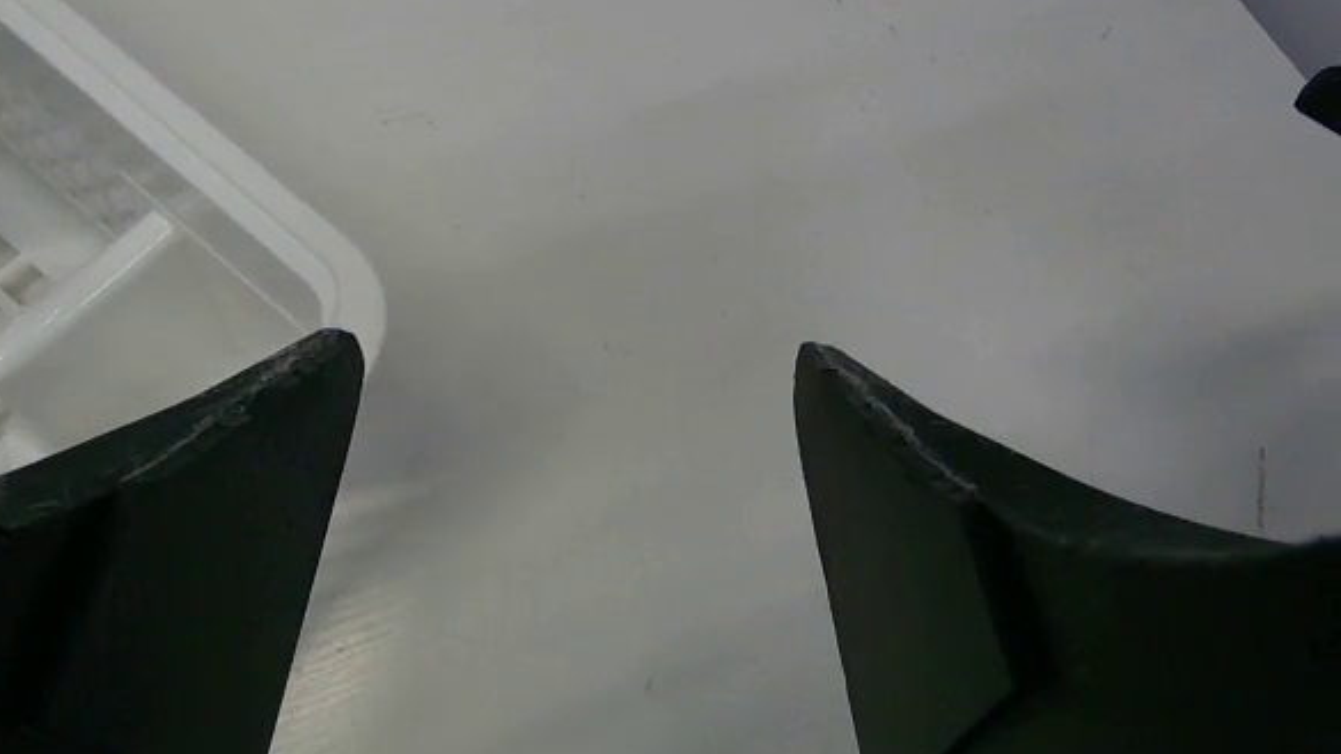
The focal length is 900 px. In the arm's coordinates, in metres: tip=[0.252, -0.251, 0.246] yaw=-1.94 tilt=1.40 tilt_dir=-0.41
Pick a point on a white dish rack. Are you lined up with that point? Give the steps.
White dish rack: at (111, 308)
Going straight down, the gripper lands at: (466, 584)
Gap right in the picture: about -0.119 m
Gap up in the picture: about 0.059 m
Picture right, in the arm's axes = (cos(yaw), sin(yaw)) = (cos(-1.94), sin(-1.94)) = (-0.361, -0.933)
Picture up, in the arm's axes = (-sin(yaw), cos(yaw)) = (0.933, -0.361)
Move = gap right * picture right + gap up * picture up = -0.119 * (-0.361, -0.933) + 0.059 * (0.933, -0.361) = (0.098, 0.090) m
New position = tip + move = (0.252, -0.251) + (0.098, 0.090) = (0.350, -0.161) m
Length of the move = sqrt(0.098^2 + 0.090^2) = 0.133 m
Lined up (within 0.02 m)? 0.133 >= 0.02, so no
